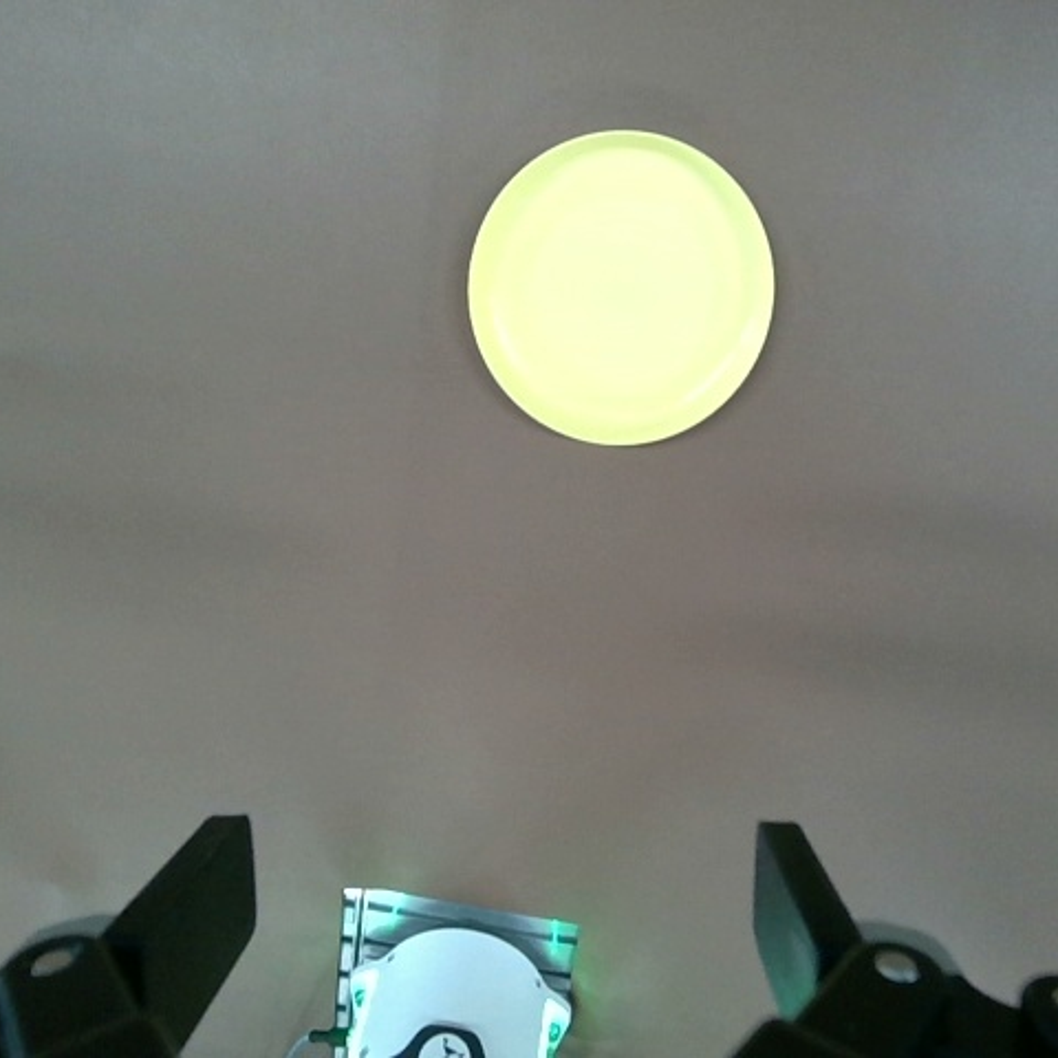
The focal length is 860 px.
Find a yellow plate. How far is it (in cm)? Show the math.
Location: (620, 287)
Endpoints: (620, 131), (620, 444)
Span in pixels = 444 - 131 = 313 px
Actual span ~ 18.6 cm
Distance from the camera = focal length * actual span / span in pixels = 860 * 18.6 / 313 = 51.1 cm
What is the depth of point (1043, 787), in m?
0.626
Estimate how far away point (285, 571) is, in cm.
60.7
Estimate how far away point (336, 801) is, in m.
0.668
